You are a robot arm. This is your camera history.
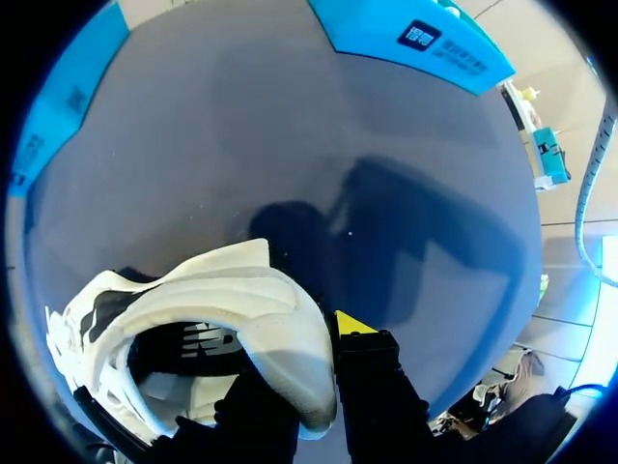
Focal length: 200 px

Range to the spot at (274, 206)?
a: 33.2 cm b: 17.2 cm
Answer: b
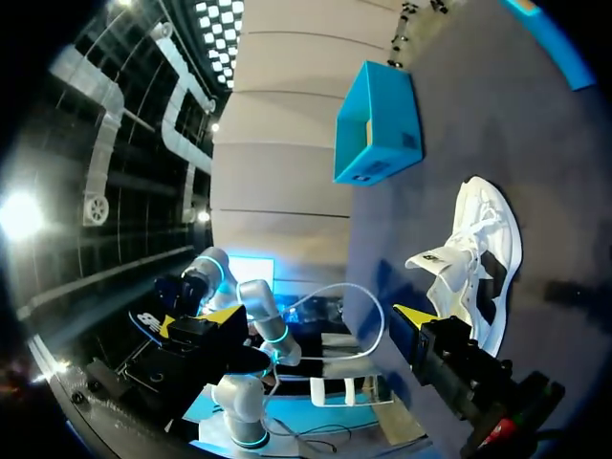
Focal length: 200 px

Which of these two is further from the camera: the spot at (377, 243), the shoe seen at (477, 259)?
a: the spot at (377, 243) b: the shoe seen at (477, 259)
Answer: a
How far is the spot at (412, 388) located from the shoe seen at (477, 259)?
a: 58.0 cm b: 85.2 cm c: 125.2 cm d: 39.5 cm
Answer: d
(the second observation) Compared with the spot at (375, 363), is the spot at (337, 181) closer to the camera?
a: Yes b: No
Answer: b
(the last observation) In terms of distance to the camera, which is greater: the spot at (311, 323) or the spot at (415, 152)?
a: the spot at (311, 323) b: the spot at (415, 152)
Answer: a
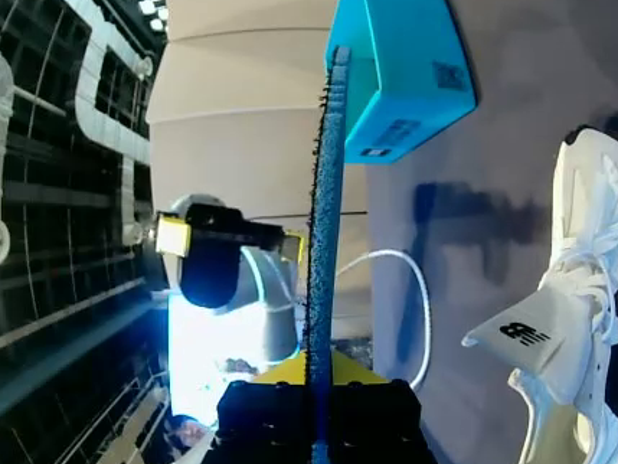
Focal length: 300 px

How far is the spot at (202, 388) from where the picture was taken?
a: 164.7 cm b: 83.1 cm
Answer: a
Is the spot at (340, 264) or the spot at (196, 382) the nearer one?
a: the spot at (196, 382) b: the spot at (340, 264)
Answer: a
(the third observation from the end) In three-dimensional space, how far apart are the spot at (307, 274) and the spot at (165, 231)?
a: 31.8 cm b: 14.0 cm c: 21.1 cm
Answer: b
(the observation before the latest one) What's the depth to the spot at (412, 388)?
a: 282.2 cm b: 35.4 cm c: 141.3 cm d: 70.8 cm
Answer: b
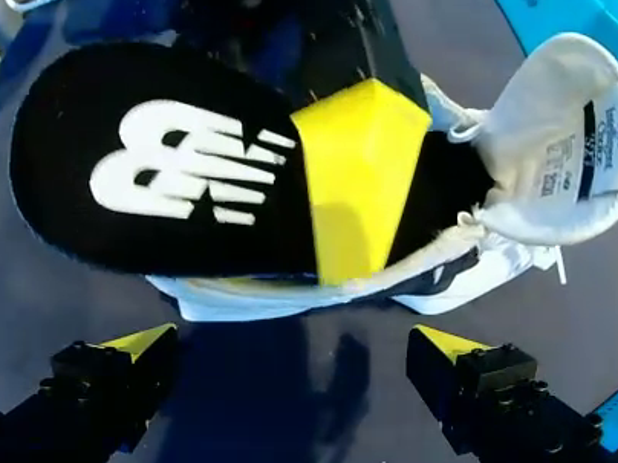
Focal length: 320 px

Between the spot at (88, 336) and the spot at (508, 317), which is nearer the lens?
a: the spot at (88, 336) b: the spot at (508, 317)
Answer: a
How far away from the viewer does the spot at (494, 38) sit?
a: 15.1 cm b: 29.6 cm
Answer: b
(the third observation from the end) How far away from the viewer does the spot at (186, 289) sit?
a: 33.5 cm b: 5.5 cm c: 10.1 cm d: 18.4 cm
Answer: a
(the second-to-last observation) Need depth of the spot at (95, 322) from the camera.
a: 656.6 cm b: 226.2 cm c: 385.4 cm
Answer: c
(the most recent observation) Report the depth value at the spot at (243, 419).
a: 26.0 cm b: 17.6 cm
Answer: b
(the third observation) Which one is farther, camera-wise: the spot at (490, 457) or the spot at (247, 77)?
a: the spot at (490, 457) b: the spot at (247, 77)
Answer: b
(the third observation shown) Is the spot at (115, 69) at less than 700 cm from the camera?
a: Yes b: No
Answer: a
